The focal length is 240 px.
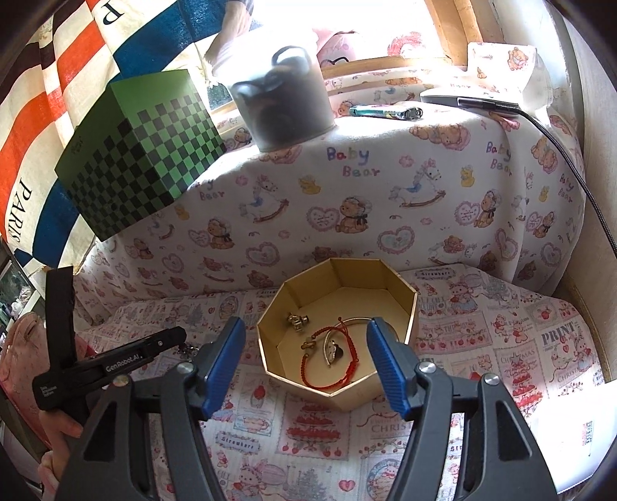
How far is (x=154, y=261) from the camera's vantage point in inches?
10.73

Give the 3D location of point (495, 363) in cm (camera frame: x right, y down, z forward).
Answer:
(15.0, 8.2, 12.9)

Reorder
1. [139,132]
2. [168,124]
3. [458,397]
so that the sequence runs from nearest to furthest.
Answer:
1. [458,397]
2. [139,132]
3. [168,124]

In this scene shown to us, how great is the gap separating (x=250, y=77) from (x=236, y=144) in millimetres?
140

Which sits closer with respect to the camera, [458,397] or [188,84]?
[458,397]

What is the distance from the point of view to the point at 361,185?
6.88 inches

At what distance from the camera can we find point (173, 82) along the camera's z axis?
0.169 m

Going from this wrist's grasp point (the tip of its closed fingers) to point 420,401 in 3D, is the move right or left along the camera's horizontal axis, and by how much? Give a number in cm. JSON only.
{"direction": "right", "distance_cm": 3.6}

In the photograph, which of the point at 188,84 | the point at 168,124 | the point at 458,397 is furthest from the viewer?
the point at 188,84

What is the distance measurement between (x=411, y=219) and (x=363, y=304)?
0.088 metres

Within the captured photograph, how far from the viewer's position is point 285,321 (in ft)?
0.703

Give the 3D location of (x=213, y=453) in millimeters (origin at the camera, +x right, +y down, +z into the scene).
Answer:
(-79, 162, 137)

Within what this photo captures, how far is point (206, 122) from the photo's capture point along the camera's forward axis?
233 mm

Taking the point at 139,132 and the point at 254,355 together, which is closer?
the point at 139,132

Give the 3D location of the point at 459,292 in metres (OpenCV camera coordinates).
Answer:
(0.141, 0.030, 0.184)

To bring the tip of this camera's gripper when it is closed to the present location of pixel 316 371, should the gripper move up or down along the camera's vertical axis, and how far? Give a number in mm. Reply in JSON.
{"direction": "down", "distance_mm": 53}

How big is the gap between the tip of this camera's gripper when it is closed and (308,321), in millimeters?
91

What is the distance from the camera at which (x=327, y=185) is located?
0.181 m

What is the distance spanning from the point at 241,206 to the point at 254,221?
0.063 ft

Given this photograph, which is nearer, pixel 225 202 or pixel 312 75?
pixel 312 75

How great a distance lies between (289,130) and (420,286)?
182mm

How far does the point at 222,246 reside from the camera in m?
0.239

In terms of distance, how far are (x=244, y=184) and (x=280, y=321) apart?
12.5 centimetres

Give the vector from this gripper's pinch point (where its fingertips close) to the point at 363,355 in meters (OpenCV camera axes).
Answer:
(0.044, 0.039, 0.042)

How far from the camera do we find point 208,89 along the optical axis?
0.895ft

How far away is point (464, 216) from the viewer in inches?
6.84

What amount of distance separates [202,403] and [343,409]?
0.371 feet
